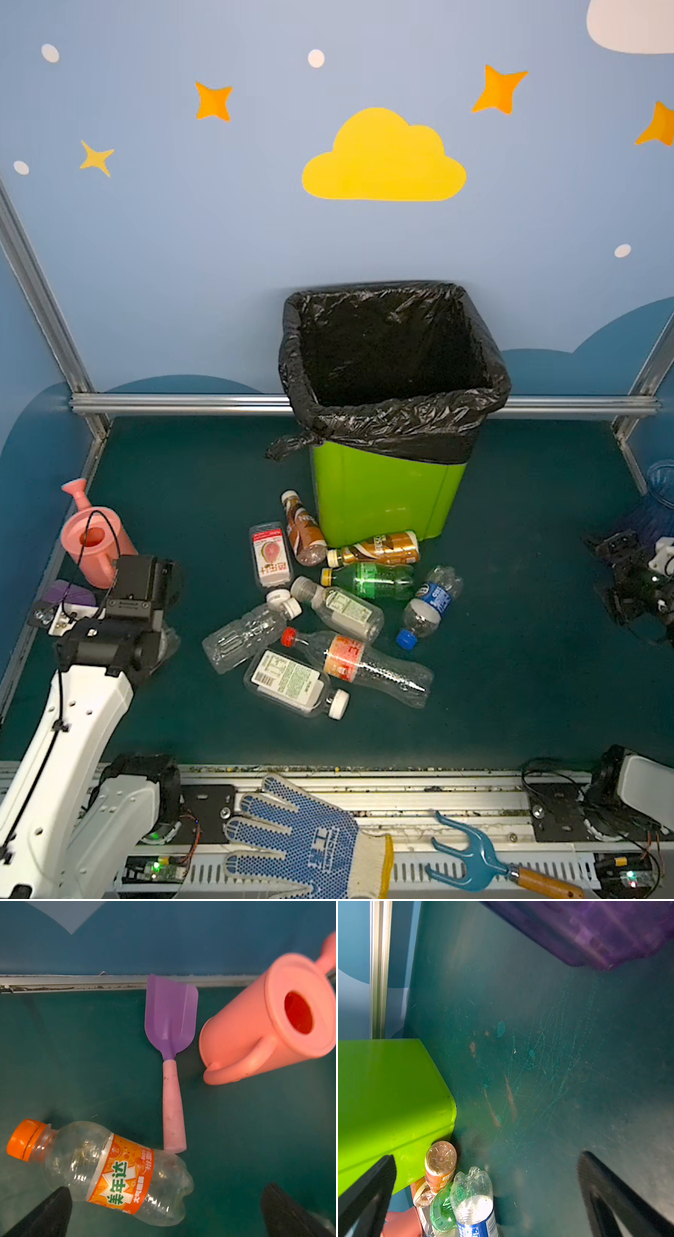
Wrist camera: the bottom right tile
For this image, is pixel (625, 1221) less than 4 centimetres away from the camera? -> nope
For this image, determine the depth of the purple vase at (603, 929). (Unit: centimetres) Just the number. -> 9.1
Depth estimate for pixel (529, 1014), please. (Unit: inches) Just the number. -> 8.1
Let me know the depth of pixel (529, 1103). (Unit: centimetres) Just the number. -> 22.5
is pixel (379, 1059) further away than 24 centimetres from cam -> yep
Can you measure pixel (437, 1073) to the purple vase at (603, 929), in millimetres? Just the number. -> 353
